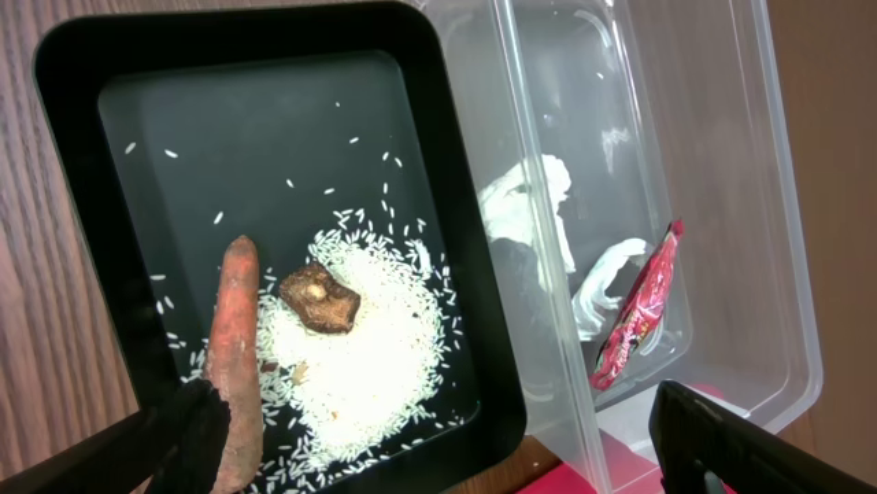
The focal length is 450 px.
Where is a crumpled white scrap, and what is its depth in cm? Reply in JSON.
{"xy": [511, 209], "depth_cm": 28.3}
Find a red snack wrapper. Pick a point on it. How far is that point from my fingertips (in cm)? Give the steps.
Where the fingertips would meet: pixel (434, 405), depth ≈ 9.5 cm
Red snack wrapper: pixel (637, 309), depth ≈ 30.4 cm
Ahead = object depth − fingertip depth = 30.4 − 9.5 = 20.9 cm
Right of the fingertips ≈ 13.7 cm
Down from the fingertips ≈ 0.8 cm
Distance = √(ahead² + right² + down²) = √(20.9² + 13.7² + 0.8²) = 25.0 cm
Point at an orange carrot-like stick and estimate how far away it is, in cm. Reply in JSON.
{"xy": [233, 343], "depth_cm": 21.3}
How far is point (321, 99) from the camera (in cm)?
26.0
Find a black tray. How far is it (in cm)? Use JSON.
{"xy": [82, 83], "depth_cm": 21.1}
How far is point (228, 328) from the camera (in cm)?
21.6
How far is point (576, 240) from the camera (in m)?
0.33
